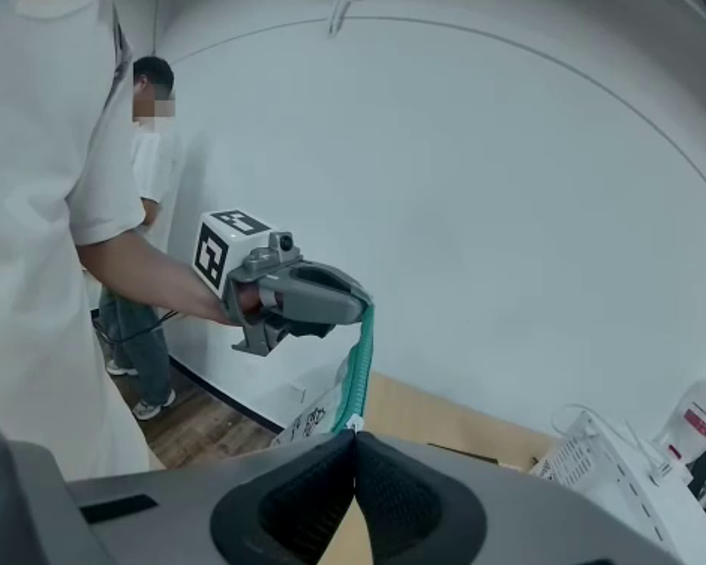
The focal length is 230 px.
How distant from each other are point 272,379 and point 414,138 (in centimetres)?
124.5

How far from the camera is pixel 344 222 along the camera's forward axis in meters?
0.848

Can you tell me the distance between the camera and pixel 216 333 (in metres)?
1.146

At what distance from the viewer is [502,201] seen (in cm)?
68.6

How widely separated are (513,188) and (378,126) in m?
0.518

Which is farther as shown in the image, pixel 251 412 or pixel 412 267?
pixel 251 412

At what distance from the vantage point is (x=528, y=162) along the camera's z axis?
2.108ft

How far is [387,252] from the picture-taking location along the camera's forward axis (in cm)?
81.6

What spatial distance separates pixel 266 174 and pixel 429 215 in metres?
0.689

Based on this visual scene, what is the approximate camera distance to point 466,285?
749 millimetres

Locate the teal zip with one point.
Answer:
(358,360)

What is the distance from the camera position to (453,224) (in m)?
0.742

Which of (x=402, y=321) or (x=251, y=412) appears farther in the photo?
(x=251, y=412)

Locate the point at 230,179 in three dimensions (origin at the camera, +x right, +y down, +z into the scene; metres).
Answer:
(-0.571, -0.502, 0.974)

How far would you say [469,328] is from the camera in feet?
2.489

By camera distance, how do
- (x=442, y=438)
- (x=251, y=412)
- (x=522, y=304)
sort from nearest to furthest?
(x=442, y=438), (x=522, y=304), (x=251, y=412)

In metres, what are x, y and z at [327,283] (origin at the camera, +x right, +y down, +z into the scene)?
(-0.028, 0.001, 0.249)

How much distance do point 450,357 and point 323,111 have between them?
42.75 inches
